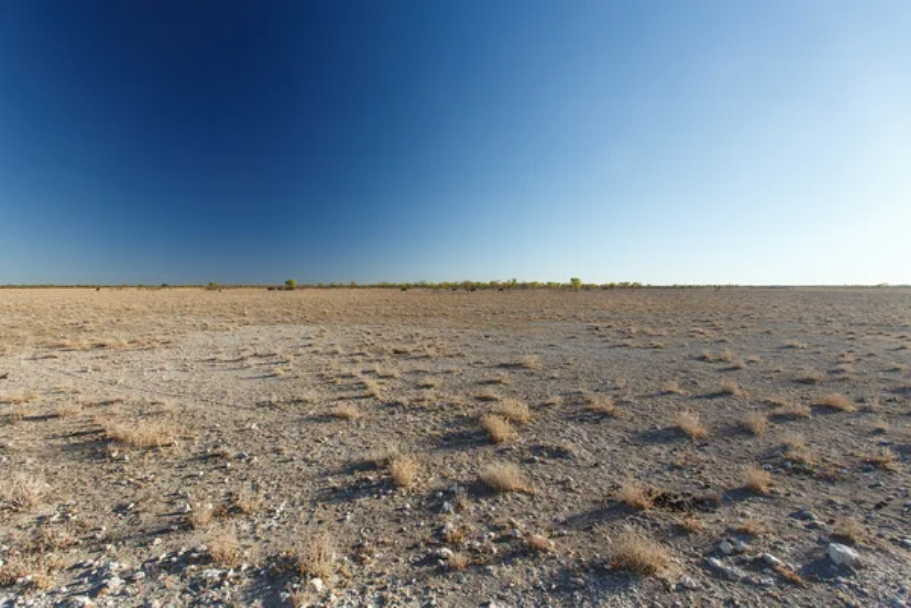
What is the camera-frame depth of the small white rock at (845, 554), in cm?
366.4
